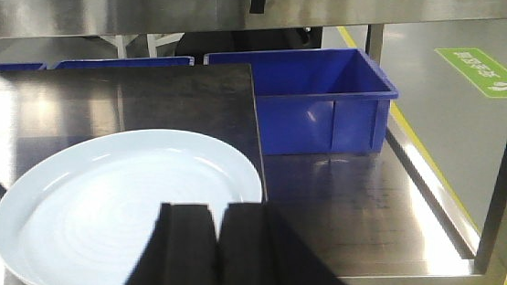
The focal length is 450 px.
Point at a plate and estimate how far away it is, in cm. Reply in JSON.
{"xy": [73, 223], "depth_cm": 33.6}
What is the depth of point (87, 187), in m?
0.366
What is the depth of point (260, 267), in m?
0.092
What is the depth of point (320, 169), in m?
0.961
